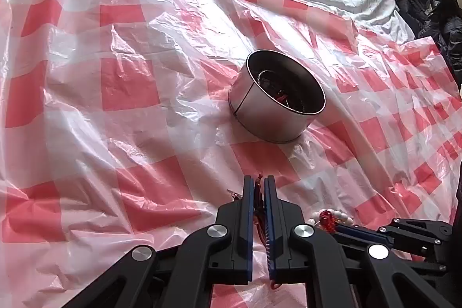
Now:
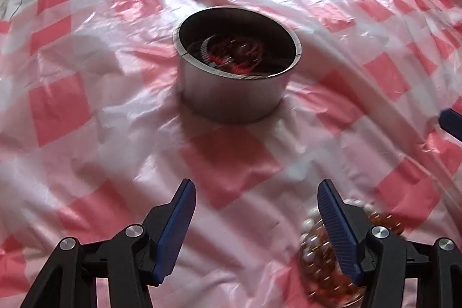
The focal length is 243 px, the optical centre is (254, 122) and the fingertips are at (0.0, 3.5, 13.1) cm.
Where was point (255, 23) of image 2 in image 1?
[296, 71]
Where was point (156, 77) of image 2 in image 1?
[216, 88]
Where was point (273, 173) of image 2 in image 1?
[294, 181]
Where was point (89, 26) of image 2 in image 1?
[161, 23]
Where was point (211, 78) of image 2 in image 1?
[268, 103]
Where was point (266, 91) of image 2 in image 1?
[299, 123]
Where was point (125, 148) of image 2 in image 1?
[193, 136]
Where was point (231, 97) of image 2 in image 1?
[276, 121]
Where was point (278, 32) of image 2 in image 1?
[311, 83]
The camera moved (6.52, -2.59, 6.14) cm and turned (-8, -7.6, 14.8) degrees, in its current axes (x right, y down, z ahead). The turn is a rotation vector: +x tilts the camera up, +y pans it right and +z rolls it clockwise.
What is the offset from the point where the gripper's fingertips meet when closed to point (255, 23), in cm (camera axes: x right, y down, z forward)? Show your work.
Same point in image 1: (296, 71)
Lens distortion: small
Without the rotation = (296, 71) rotated by (8, 7.6, -14.8) degrees = (312, 18)
Parallax in x = 312 - 255 = 57 px
Pixels from centre = 312 - 254 = 58 px
Depth = (focal length * move right - pixels from centre * move ahead) / parallax = (243 * 6.52 - 58 * 6.14) / 57 = (1584.36 - 356.12) / 57 = 1228.24 / 57 = 21.5 cm
Right of the camera ~ 0.1 cm
Down from the camera ~ -9.2 cm
From the fingertips = (right, down, depth) - fingertips = (0.1, -9.2, 21.5) - (0.0, 3.5, 13.1) = (0.1, -12.7, 8.4) cm
Is that point where the fingertips would close? no
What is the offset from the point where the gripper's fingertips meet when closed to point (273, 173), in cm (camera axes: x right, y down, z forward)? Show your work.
Same point in image 1: (294, 181)
Lens distortion: small
Without the rotation = (294, 181) rotated by (8, 7.6, -14.8) degrees = (336, 131)
Parallax in x = 336 - 273 = 63 px
Pixels from centre = 336 - 254 = 82 px
Depth = (focal length * move right - pixels from centre * move ahead) / parallax = (243 * 6.52 - 82 * 6.14) / 63 = (1584.36 - 503.48) / 63 = 1080.88 / 63 = 17.2 cm
Right of the camera = (x - centre x) * depth / focal length = (273 - 254) * 17.2 / 243 = 1.3 cm
Down from the camera = (y - centre y) * depth / focal length = (173 - 122) * 17.2 / 243 = 3.6 cm
From the fingertips = (right, down, depth) - fingertips = (1.3, 3.6, 17.2) - (0.0, 3.5, 13.1) = (1.3, 0.1, 4.1) cm
Is that point where the fingertips would close? no
